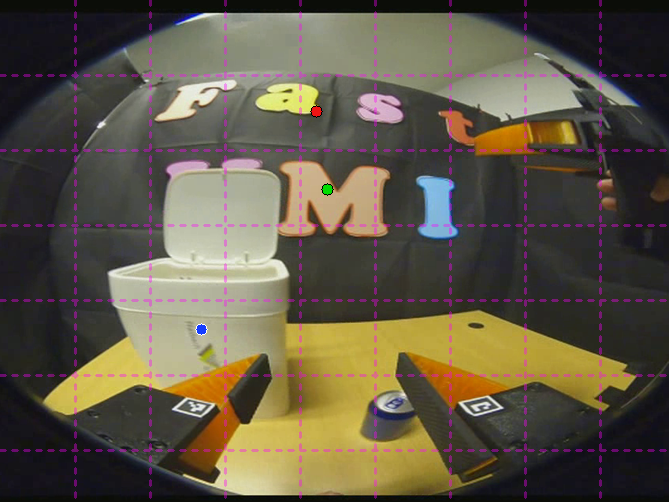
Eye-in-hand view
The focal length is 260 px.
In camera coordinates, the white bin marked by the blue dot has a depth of 22.4 cm.
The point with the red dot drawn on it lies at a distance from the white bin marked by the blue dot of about 86.0 cm.
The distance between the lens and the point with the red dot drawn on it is 76.4 cm.
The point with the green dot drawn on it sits 75.7 cm from the camera.
